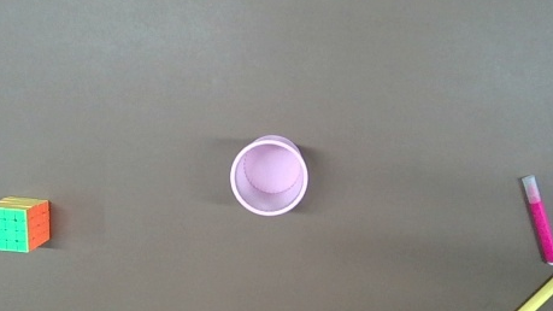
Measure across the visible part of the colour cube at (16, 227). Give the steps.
Actual span ≈ 7.6 cm
Edge pixels: (16, 197), (16, 251)
Apparent span = 251 − 197 = 54 px
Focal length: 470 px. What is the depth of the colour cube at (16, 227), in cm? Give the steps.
Distance from the camera = focal length × actual span / apparent span = 470 × 7.6 / 54 = 66.1 cm
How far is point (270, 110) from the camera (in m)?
0.621
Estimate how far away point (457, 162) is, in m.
0.625
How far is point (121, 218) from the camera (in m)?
0.666
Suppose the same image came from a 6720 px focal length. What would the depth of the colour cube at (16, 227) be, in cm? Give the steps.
Distance from the camera = focal length × actual span / apparent span = 6720 × 7.6 / 54 = 945.8 cm
